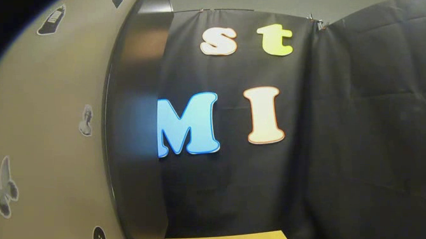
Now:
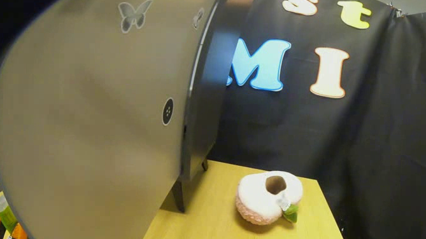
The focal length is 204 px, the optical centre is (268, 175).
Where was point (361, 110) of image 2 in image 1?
[305, 146]
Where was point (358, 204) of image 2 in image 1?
[331, 238]
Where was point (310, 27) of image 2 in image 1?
[233, 68]
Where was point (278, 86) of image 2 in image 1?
[215, 146]
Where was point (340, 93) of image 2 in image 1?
[280, 135]
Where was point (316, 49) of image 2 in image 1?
[244, 93]
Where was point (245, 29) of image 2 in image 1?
[164, 87]
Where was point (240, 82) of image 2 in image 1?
[177, 151]
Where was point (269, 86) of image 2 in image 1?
[206, 148]
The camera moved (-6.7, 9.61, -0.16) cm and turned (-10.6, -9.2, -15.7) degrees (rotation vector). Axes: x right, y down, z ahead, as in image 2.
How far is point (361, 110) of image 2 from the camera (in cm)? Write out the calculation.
In image 1: (305, 146)
Lens distortion: too large to triangulate
Depth ≈ 85.8 cm
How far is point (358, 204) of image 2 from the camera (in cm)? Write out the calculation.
In image 1: (331, 238)
Lens distortion: too large to triangulate
Depth ≈ 83.0 cm
